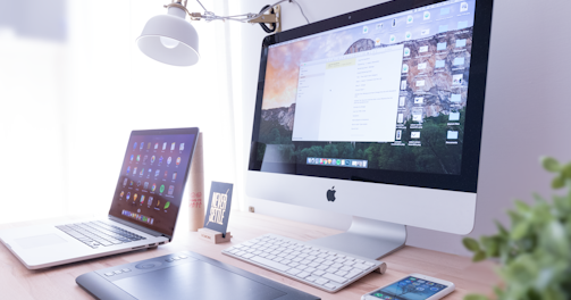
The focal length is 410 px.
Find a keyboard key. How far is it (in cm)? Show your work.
Position in the image: (270, 264)
Opposite edges: (251, 258), (290, 268)
Span in the image = √((290 - 251)² + (268 - 258)²) = 40 px
True span ≈ 6.3 cm
Distance = focal length × true span / span in the image = 410 × 6.3 / 40 = 64.6 cm
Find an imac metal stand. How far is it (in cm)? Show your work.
Position in the image: (367, 239)
Opposite edges: (309, 242), (405, 235)
Span in the image = √((405 - 309)² + (242 - 235)²) = 96 px
True span ≈ 18.0 cm
Distance = focal length × true span / span in the image = 410 × 18.0 / 96 = 76.9 cm
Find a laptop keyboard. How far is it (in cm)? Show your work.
Position in the image: (99, 233)
Opposite edges: (56, 227), (145, 239)
Span in the image = √((145 - 56)² + (239 - 227)²) = 90 px
True span ≈ 17.6 cm
Distance = focal length × true span / span in the image = 410 × 17.6 / 90 = 80.2 cm
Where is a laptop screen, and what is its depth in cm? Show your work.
Position in the image: (153, 177)
Opposite edges: (139, 224), (170, 130)
Span in the image = √((170 - 139)² + (224 - 130)²) = 99 px
True span ≈ 21.3 cm
Distance = focal length × true span / span in the image = 410 × 21.3 / 99 = 88.2 cm
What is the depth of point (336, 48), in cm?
77.9
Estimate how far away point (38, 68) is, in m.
1.124
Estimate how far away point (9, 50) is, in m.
1.093
